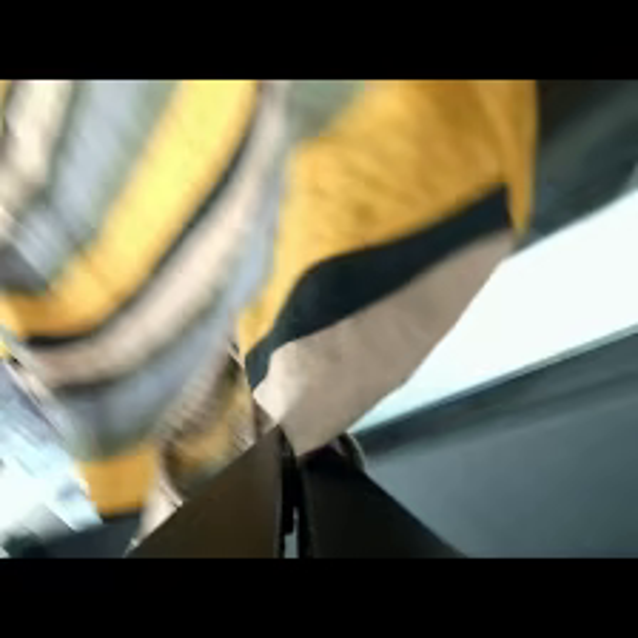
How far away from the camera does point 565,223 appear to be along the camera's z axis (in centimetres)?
22.3

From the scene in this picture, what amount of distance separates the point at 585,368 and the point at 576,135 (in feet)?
0.280

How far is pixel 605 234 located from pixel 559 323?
0.040 metres

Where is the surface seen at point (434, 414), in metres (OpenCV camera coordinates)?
(0.073, 0.028, 0.305)

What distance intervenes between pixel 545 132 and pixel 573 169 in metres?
0.015

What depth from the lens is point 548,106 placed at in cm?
20.1

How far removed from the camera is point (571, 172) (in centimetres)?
21.1

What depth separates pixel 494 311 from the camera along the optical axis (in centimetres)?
26.1

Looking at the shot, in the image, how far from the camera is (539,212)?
22.5cm

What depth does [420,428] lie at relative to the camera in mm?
310

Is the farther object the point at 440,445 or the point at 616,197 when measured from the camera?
the point at 440,445

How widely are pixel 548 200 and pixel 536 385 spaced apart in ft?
0.246

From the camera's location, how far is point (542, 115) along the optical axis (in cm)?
20.4

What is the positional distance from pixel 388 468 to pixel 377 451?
0.010 m

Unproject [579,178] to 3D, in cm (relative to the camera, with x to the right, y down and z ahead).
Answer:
(9.7, -5.7, 21.1)

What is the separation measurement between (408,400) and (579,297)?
10.3 centimetres

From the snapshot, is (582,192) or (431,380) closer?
(582,192)

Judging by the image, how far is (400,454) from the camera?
0.318 m

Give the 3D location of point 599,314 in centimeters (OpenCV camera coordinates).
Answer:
(11.6, -1.4, 23.5)

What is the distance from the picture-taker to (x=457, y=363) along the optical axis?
287 millimetres
